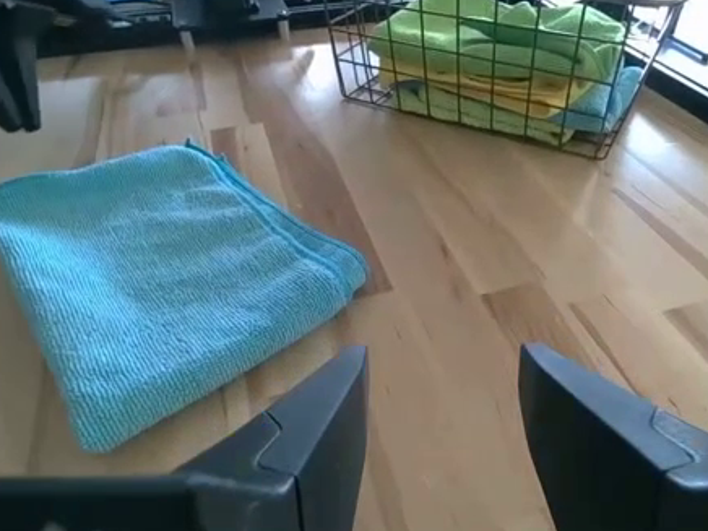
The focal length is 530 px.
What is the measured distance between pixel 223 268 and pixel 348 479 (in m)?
0.235

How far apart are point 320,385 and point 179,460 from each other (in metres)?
0.174

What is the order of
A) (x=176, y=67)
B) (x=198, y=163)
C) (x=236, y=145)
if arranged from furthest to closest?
1. (x=176, y=67)
2. (x=236, y=145)
3. (x=198, y=163)

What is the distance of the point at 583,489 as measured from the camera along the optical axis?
74 mm

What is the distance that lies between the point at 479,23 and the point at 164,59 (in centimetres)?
35.3

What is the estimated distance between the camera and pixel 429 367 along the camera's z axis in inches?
10.19

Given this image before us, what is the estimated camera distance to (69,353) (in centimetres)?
24.9

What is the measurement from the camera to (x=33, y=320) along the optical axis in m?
0.268

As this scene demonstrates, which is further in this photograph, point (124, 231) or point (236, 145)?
point (236, 145)

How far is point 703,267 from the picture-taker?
30.2 centimetres

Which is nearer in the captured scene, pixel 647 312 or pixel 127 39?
pixel 647 312

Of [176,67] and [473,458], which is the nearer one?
[473,458]

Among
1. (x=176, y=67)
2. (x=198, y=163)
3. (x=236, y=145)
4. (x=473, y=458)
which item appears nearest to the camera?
(x=473, y=458)

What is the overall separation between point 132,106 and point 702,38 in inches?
129.86

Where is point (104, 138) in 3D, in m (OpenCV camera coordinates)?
(-0.205, -0.104, 0.457)

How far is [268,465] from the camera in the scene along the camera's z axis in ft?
0.199

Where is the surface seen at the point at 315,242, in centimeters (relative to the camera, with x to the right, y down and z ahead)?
(-2.2, -1.3, 31.5)

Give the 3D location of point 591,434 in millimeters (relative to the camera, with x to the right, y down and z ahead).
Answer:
(34, 24, 71)

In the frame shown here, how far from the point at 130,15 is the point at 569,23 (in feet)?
1.578

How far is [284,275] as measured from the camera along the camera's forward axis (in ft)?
0.951

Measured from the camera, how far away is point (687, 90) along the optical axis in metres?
0.453

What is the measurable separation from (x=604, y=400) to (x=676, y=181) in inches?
14.57

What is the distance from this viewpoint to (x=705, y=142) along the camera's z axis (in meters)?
0.414
